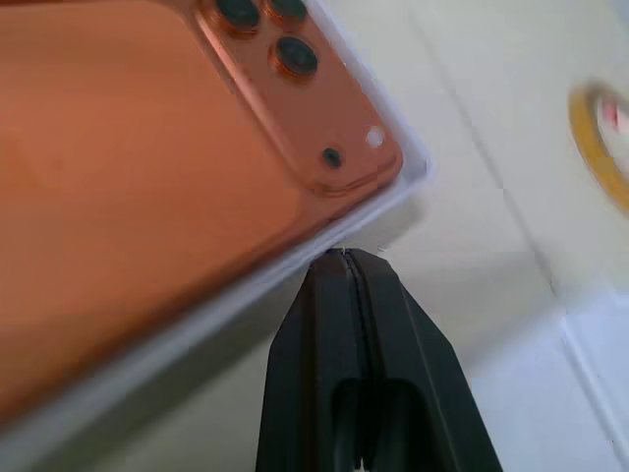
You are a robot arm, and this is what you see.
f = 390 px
Query: The spot at <267, 270> is how far from the camera?
Result: Around 91 millimetres.
Query: Which object lies further away from the lens, the spot at <162, 414> or the spot at <566, 270>?
Result: The spot at <566, 270>.
Query: Compute the depth of the spot at <612, 133> in camera coordinates.
Result: Around 290 millimetres.
Query: From the viewpoint of this shot, is the spot at <418, 44> under 400 millimetres away?
Result: Yep.
